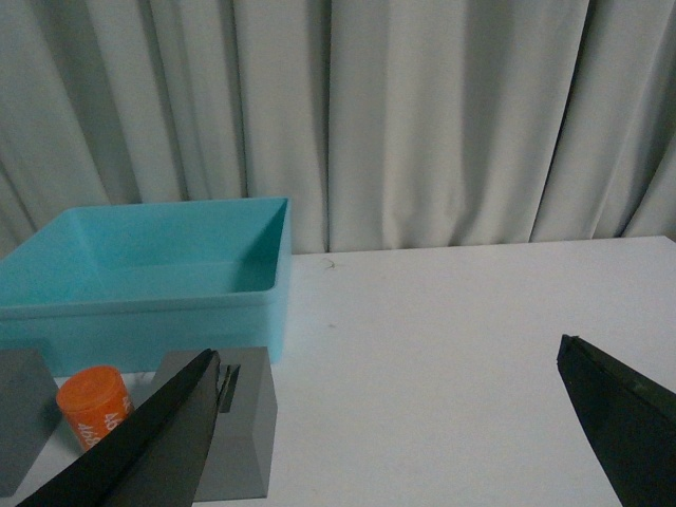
> What's the depth of the rectangular-recess cube at (238, 433) in this frame?
Approx. 29.3 centimeters.
> Range to pixel (428, 350)?
Approx. 47.4 centimeters.
> I need to know: is pixel (483, 114) over 91 centimeters from the camera? (Y/N)
N.
> Depth estimate for the orange cylinder at (96, 406), please.
Approx. 32.1 centimeters.
> For the log: distance between pixel (108, 406) and the rectangular-recess cube at (238, 433)?
Approx. 11.7 centimeters.
